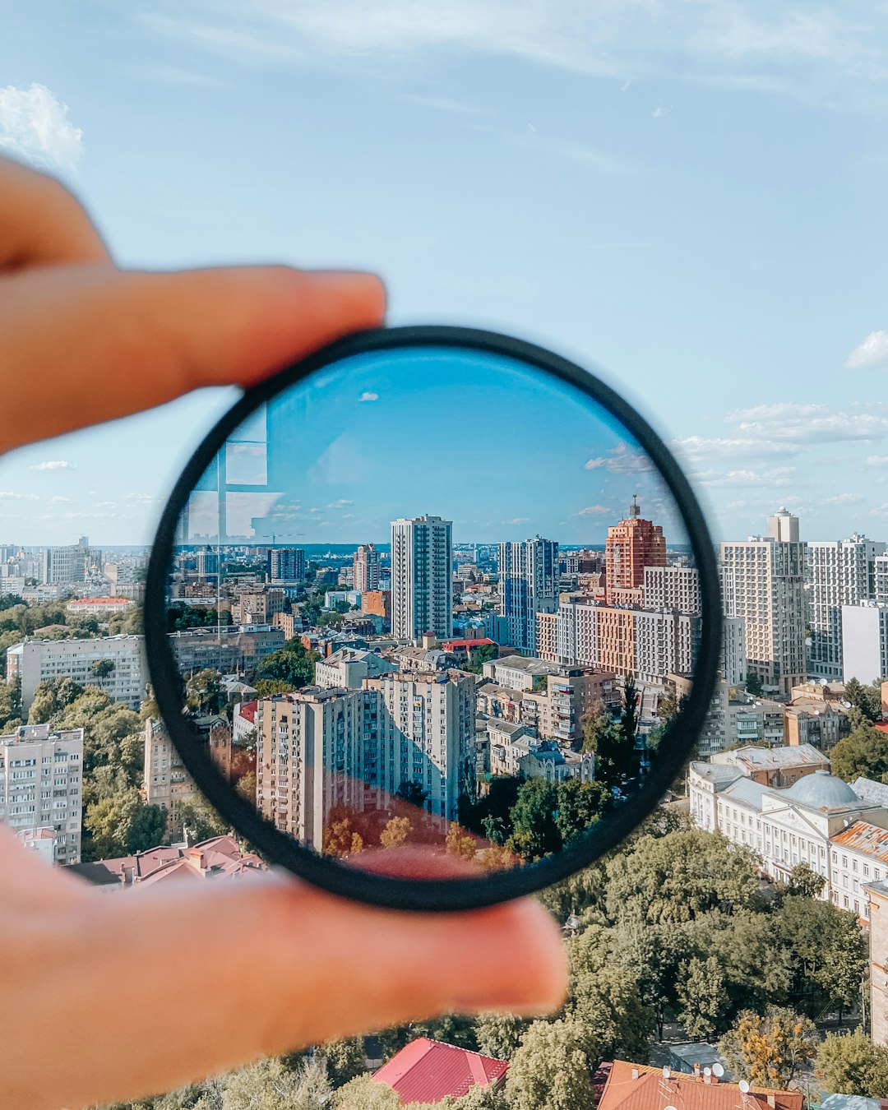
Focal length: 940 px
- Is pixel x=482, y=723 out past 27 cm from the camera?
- No
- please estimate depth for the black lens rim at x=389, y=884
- 11.0 cm
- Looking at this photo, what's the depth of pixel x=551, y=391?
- 11.4 cm
